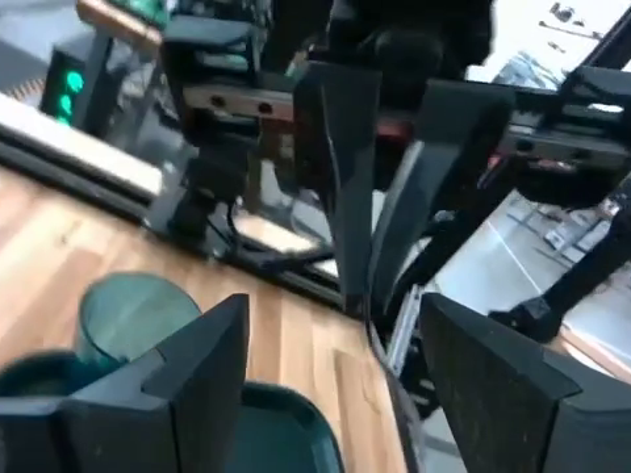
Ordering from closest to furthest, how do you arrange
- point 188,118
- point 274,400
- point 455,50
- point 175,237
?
point 455,50, point 188,118, point 274,400, point 175,237

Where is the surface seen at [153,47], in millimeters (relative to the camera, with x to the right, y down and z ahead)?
(-570, -662, 1473)

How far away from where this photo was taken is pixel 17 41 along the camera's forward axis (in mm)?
2779

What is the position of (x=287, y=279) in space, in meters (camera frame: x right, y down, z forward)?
(-0.047, 0.070, 0.701)

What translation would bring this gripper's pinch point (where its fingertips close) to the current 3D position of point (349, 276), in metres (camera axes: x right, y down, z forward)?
(0.004, -0.008, 0.021)

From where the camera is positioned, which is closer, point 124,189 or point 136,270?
point 136,270

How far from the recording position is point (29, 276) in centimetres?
46.2

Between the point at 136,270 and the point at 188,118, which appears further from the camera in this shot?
the point at 136,270

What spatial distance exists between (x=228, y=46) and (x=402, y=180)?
3.22 inches

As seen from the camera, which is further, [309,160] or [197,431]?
[309,160]

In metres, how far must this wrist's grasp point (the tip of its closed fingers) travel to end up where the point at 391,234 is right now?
0.04

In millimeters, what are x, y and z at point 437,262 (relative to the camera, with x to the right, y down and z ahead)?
(193, 41, 684)

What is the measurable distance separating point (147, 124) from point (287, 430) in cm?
248.9

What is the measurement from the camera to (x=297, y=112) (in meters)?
0.17

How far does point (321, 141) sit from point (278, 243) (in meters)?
0.62

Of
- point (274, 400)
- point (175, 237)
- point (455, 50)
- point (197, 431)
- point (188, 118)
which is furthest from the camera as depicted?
point (175, 237)

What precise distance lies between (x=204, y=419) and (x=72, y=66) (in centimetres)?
215.1

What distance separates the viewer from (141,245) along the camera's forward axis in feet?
1.97

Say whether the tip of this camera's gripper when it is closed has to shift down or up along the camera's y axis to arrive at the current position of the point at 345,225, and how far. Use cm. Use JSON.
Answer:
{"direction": "up", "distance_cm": 2.4}

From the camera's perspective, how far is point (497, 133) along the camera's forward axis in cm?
15.5

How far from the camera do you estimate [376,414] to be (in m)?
0.59

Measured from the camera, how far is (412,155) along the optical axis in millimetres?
149

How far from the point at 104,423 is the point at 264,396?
19.09 inches

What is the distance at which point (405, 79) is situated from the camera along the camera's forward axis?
0.17m

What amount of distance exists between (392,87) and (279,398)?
42.0cm

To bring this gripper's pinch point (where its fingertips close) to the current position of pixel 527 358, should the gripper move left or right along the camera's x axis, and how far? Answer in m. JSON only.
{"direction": "right", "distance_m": 0.029}

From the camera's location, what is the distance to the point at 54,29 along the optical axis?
3234 millimetres
